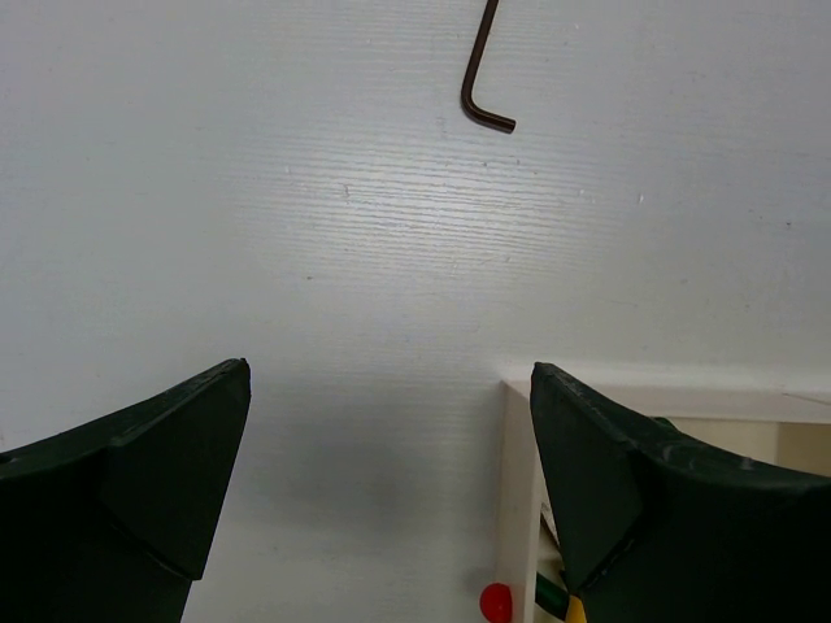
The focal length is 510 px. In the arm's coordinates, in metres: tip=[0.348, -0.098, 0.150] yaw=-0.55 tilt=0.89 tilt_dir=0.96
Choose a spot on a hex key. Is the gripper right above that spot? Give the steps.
Hex key: pixel (491, 120)
Going straight down, the gripper lands at: (380, 347)
Offset right in the picture ≈ 0.061 m
Offset up in the picture ≈ 0.126 m
Picture right, in the arm's axes = (cos(yaw), sin(yaw)) = (cos(-0.55), sin(-0.55)) = (0.853, -0.523)
Picture up, in the arm's axes = (-sin(yaw), cos(yaw)) = (0.523, 0.853)
Move = offset right × picture right + offset up × picture up = 0.061 × (0.853, -0.523) + 0.126 × (0.523, 0.853) = (0.118, 0.076) m
Target = tip + move = (0.348, -0.098) + (0.118, 0.076) = (0.466, -0.022) m
Length of the move = √(0.118² + 0.076²) = 0.140 m
Lined up (within 0.02 m)? 0.140 ≥ 0.02, so no
